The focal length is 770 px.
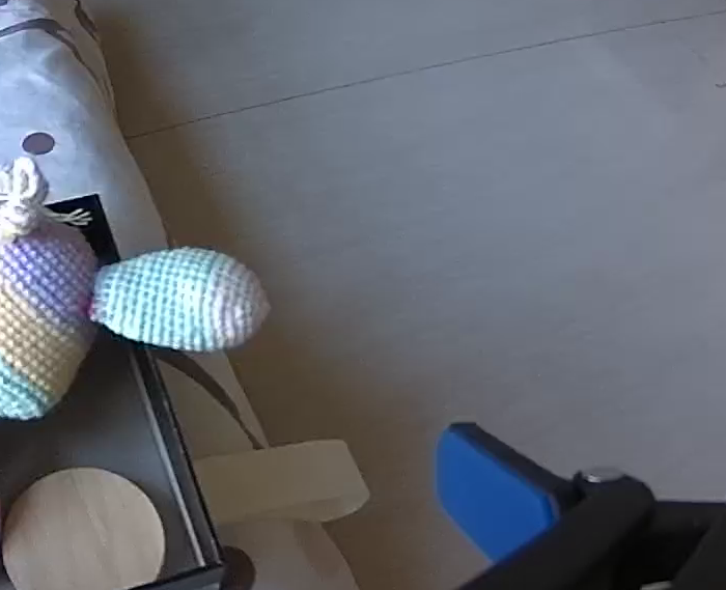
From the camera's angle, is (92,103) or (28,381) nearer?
(28,381)

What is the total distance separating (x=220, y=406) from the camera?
0.371 metres

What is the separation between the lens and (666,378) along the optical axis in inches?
24.65

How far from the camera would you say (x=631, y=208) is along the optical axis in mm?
728

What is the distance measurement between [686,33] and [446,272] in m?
0.580

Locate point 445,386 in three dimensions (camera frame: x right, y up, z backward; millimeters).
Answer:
(63, -68, -581)

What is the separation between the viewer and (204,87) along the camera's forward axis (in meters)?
0.720

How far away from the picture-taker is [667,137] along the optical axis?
802 millimetres

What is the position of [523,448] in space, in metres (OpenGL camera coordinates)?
(0.122, -0.114, -0.566)

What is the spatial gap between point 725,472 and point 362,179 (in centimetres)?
40.7

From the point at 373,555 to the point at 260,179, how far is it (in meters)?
0.332

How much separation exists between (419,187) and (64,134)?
0.342m

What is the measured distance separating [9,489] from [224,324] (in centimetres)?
11.8

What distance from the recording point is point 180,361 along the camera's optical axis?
1.218 ft

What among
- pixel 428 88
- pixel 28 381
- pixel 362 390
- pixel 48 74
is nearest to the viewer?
pixel 28 381

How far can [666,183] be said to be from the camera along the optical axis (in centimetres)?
76.0

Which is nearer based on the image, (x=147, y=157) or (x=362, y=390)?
(x=362, y=390)

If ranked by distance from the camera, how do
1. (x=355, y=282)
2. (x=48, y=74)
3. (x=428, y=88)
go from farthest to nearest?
1. (x=428, y=88)
2. (x=355, y=282)
3. (x=48, y=74)

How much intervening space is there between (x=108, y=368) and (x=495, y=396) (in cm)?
33.8

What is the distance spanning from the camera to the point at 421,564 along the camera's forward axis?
19.82 inches

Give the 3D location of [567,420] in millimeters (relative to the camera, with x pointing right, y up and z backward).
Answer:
(162, -97, -586)

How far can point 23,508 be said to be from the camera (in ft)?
0.952

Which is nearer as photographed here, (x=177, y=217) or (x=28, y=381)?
(x=28, y=381)
